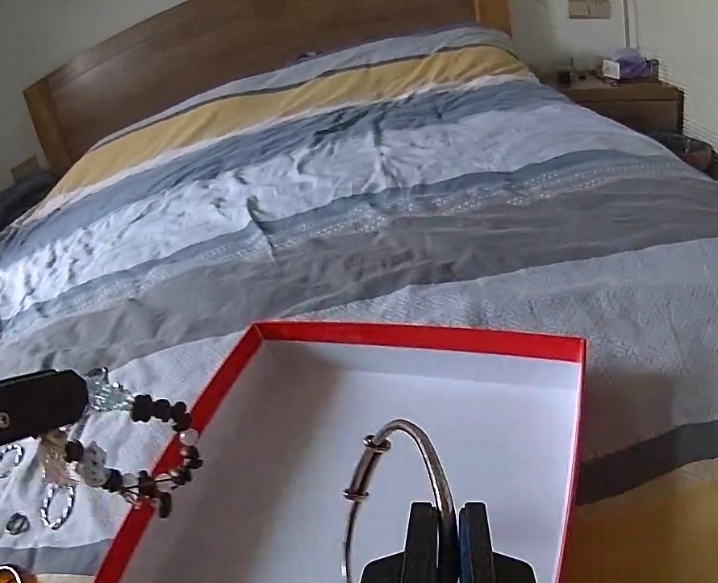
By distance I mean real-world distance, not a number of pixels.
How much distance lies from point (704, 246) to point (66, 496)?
21.13 inches

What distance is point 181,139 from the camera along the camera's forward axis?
132.5cm

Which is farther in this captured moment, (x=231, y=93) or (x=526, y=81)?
(x=231, y=93)

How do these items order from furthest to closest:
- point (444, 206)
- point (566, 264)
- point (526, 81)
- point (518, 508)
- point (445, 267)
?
point (526, 81) → point (444, 206) → point (445, 267) → point (566, 264) → point (518, 508)

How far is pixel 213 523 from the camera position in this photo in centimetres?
24.4

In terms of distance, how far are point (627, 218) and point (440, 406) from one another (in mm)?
275

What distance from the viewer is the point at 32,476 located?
329 mm

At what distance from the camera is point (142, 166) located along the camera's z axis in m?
1.290

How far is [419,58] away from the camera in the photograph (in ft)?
4.310

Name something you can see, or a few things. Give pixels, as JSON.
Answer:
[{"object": "silver bangle", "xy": [402, 485]}, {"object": "beaded bracelet", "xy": [144, 437]}]

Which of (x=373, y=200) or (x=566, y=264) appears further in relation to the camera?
(x=373, y=200)

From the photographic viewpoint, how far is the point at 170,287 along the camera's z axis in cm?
53.0

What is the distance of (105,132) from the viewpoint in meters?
1.741

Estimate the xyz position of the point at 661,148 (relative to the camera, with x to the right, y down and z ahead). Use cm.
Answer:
(40.5, -22.1, 58.4)

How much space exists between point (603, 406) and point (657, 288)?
0.126 m

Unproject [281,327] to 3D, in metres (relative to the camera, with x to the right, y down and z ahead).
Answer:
(-0.050, 0.022, 0.314)

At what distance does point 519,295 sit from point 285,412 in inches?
6.93

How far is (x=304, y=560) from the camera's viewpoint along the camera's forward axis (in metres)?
0.214
